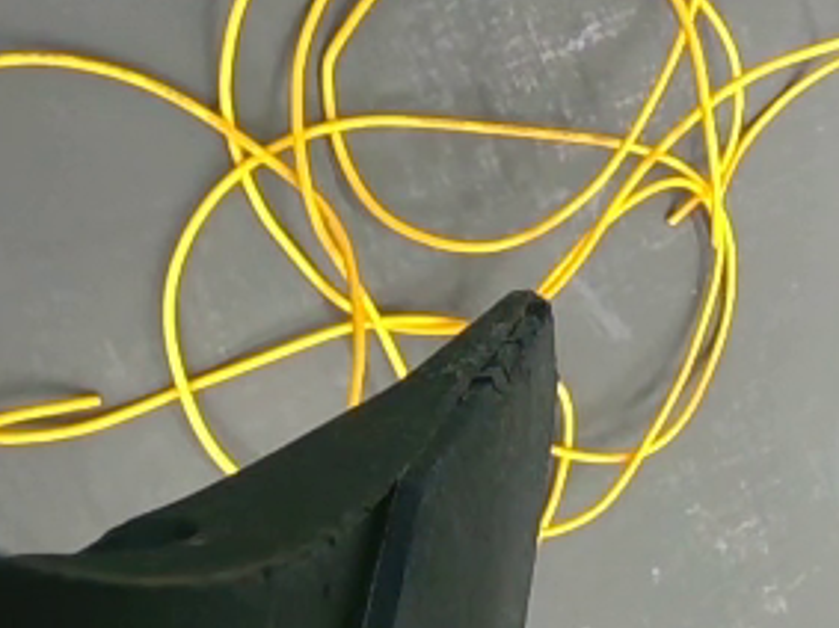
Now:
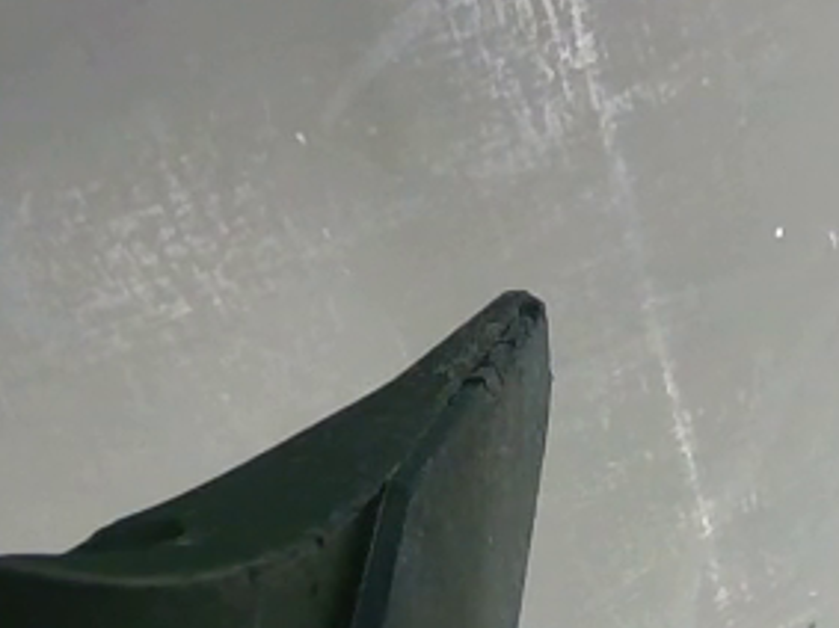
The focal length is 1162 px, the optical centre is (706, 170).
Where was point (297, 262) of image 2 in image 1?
[538, 63]
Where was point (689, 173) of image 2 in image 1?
out of view
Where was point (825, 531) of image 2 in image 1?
out of view
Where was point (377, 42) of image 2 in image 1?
out of view
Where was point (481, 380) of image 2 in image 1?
on the gripper
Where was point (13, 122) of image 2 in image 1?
out of view
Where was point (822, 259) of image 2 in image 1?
out of view
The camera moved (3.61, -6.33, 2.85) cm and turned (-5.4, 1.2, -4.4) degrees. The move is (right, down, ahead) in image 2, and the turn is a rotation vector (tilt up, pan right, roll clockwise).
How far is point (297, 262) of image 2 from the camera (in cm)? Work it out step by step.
Same point in image 1: (538, 63)
Lens distortion: small
Without the rotation = (538, 63) rotated by (5.4, -1.2, 4.4) degrees = (524, -63)
Shift in y = -63 − 262 = -325 px
Pixels from centre = -63 − 170 = -233 px
Depth = (focal length × move down − pixels from centre × move ahead) / shift = (1162 × (-6.33) − (-233) × 2.85) / (-325) = (-7355.46 − (-664.05)) / (-325) = -6691.41 / (-325) = 20.6 cm
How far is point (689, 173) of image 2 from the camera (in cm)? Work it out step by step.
Same point in image 1: out of view, so can't triangulate
Estimated depth ≈ 24.4 cm
